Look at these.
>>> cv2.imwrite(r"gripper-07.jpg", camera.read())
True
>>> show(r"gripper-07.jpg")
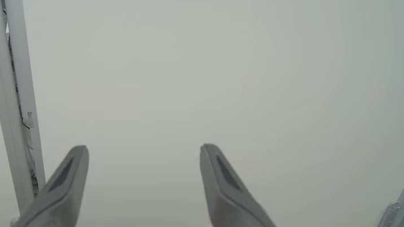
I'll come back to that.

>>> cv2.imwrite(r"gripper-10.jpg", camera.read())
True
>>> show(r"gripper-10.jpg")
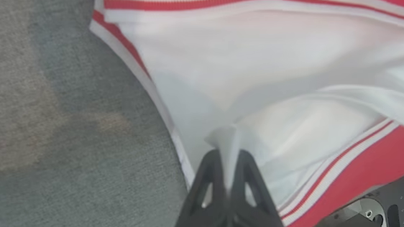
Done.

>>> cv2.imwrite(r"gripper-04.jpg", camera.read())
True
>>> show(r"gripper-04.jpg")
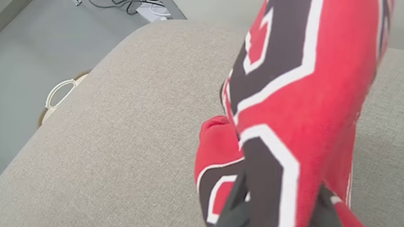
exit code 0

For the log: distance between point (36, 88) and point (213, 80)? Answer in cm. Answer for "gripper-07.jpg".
It's about 37.0 centimetres.

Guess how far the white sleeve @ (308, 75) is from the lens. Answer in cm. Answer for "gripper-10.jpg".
It's 16.2 centimetres away.

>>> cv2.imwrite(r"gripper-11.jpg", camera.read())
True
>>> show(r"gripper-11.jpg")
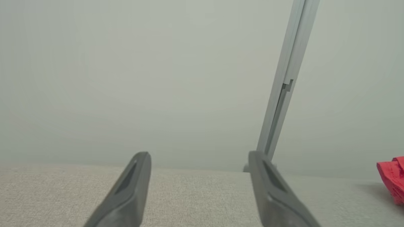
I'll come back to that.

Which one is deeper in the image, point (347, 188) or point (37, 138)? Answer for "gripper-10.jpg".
Farther: point (347, 188)

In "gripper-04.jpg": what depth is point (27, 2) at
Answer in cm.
I'd say 213.4 centimetres.

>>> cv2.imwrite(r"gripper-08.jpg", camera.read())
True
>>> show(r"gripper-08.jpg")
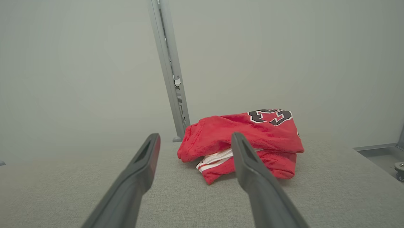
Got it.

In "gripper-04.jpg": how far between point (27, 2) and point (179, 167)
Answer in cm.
I'd say 208.2 centimetres.

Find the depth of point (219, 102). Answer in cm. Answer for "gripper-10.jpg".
I'd estimate 15.6 centimetres.

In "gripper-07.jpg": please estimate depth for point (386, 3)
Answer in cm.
It's about 64.3 centimetres away.

